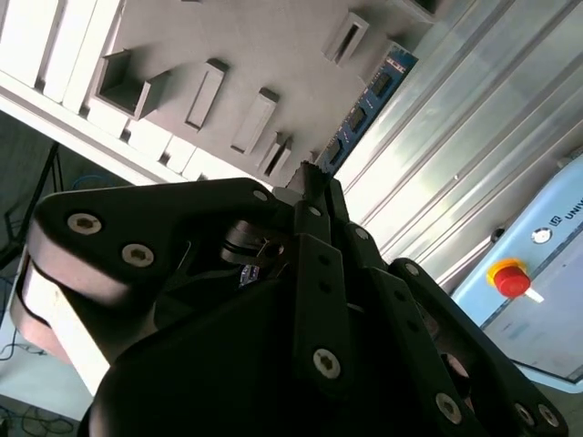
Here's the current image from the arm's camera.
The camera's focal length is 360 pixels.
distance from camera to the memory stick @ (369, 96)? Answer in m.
It's roughly 0.153 m from the lens.
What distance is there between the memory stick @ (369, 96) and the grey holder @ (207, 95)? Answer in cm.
I'd say 17.9 cm.
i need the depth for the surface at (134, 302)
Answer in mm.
The depth is 72 mm.
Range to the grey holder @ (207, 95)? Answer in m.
It's about 0.293 m away.
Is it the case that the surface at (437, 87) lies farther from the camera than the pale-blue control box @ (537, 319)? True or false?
False
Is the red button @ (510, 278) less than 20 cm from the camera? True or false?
False
